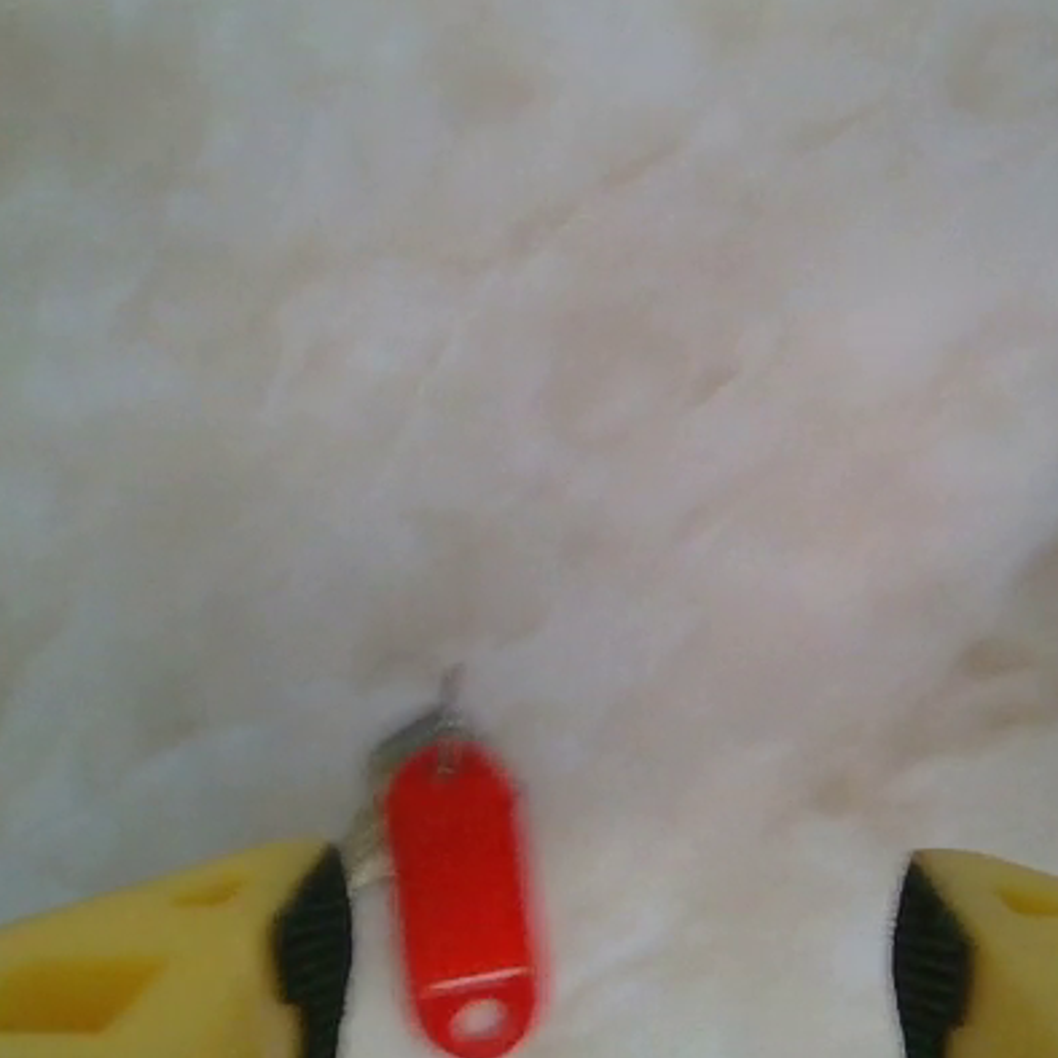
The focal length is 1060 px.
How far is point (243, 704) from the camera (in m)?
0.172
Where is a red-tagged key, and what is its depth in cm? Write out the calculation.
Pixel: (455, 833)
Edges: (397, 908), (527, 891)
Size in pixels = √((527 − 397)² + (908 − 891)²) = 131 px
True size ≈ 2.0 cm
Distance = focal length × true size / size in pixels = 1060 × 2.0 / 131 = 16.2 cm
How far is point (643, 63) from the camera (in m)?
0.208
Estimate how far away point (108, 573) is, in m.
0.175
